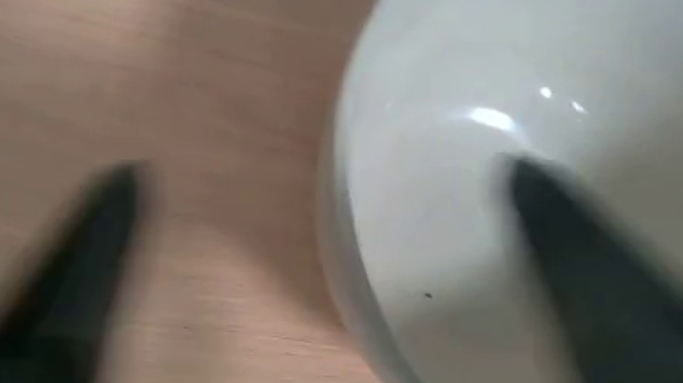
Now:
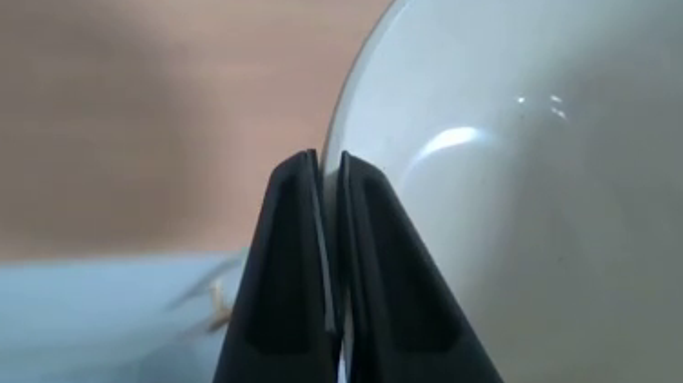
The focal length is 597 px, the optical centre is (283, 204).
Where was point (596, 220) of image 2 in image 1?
out of view
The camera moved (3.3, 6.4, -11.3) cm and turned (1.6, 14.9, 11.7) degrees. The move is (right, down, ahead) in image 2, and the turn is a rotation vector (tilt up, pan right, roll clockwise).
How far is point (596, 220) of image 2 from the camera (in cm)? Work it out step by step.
Same point in image 1: out of view, so can't triangulate
Estimated depth ≈ 18.1 cm
